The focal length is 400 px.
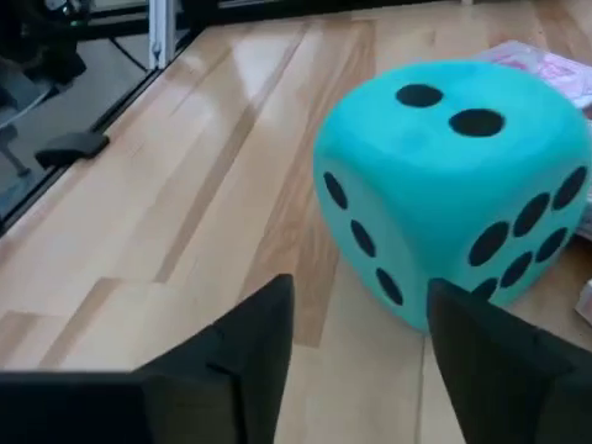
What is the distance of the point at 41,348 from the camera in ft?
0.672

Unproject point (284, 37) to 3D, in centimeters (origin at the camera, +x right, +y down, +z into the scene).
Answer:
(-1.2, -19.7, 43.1)

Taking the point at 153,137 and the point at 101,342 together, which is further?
the point at 153,137

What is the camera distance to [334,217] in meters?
0.166

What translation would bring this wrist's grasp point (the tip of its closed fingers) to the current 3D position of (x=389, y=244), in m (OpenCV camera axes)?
(0.013, -0.011, 0.024)

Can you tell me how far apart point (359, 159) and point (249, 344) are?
3.10 inches

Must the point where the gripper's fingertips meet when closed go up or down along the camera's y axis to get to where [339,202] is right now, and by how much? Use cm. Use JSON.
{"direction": "up", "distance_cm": 2.6}

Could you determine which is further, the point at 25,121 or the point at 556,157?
the point at 25,121

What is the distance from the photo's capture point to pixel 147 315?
20.5cm

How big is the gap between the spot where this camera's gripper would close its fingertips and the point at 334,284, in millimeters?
84

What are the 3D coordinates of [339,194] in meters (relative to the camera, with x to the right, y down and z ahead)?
(0.017, -0.010, 0.149)

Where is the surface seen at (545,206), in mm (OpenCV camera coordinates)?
(82, -5, 126)

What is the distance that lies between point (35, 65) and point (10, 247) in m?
1.312

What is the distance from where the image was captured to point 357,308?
179 mm

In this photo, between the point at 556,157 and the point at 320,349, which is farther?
the point at 320,349

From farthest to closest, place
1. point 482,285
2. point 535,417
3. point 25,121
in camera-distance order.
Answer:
1. point 25,121
2. point 482,285
3. point 535,417

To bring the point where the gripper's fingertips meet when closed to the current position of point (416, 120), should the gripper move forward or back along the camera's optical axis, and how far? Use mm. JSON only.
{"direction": "forward", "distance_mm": 24}

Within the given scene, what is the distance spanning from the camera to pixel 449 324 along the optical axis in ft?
0.285

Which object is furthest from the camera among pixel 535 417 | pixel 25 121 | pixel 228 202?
pixel 25 121

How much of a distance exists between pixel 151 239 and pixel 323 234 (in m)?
0.105

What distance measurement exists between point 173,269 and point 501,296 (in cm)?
16.3

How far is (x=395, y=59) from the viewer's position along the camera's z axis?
1.123 feet

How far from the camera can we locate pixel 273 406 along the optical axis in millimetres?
83

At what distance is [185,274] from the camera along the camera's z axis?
218 mm

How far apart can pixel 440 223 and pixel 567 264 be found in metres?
0.100

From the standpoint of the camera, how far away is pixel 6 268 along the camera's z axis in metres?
0.255

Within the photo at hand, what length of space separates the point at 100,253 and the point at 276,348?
197 millimetres
